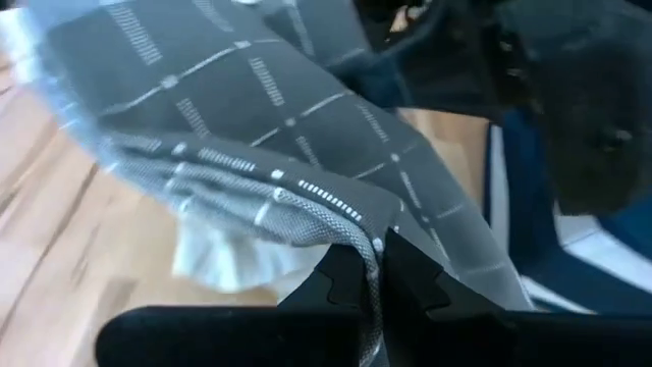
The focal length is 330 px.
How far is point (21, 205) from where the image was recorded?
0.228m

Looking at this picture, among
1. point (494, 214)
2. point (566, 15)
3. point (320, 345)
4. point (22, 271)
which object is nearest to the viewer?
point (320, 345)

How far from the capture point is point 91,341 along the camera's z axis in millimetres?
197

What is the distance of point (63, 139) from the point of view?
26.3 cm

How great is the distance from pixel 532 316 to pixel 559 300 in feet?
0.923

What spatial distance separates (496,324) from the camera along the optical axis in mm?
35

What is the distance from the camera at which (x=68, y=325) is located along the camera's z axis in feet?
0.651

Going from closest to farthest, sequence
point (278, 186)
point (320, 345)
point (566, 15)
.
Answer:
point (320, 345) < point (566, 15) < point (278, 186)

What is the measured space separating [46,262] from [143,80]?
165 millimetres

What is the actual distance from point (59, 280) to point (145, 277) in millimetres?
50

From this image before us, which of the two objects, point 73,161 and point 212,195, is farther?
point 73,161

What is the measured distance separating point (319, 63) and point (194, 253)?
0.154 meters

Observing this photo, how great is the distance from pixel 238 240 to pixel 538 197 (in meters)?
0.232

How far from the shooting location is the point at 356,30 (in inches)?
6.38

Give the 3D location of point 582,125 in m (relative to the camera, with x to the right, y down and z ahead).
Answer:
(0.058, -0.014, 0.074)

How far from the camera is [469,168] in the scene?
1.219ft

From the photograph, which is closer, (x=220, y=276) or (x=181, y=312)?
(x=181, y=312)

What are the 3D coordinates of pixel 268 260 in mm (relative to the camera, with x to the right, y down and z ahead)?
(-40, 49, 218)

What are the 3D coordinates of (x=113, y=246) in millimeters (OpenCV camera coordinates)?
(-151, 42, 230)

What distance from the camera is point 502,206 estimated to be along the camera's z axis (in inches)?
12.17

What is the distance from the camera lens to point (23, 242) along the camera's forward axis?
8.51 inches

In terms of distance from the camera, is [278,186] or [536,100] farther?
[278,186]

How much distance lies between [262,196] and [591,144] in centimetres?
8.5
